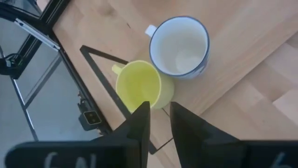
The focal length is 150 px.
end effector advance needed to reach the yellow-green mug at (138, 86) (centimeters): 17
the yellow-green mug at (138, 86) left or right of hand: left
